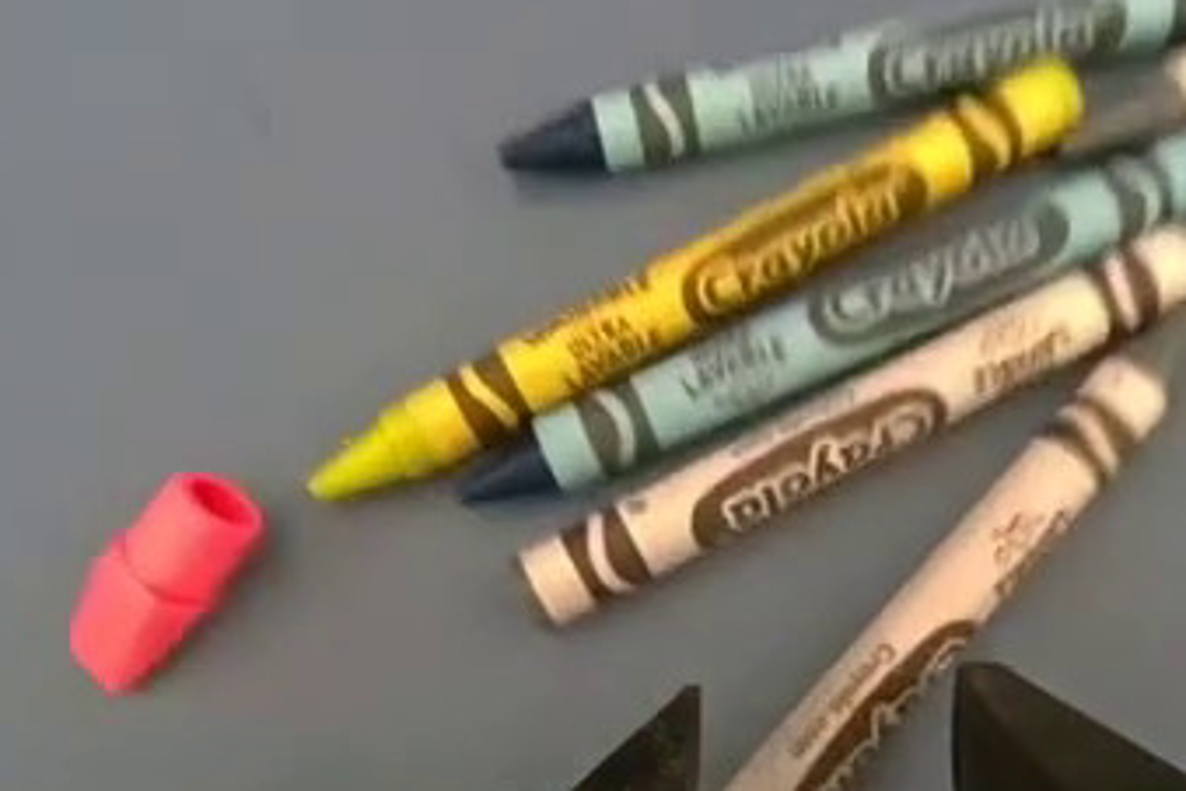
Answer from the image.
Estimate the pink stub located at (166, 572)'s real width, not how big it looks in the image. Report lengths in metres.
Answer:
about 0.013 metres
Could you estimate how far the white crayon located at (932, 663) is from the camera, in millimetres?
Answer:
about 112 millimetres
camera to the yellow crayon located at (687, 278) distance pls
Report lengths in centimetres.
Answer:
about 11.8 centimetres
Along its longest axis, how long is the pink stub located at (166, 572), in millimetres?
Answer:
about 24 millimetres
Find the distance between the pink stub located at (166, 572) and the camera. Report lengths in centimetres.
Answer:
about 11.3 centimetres
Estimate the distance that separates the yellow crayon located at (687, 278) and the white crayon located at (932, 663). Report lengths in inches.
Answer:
about 1.8 inches
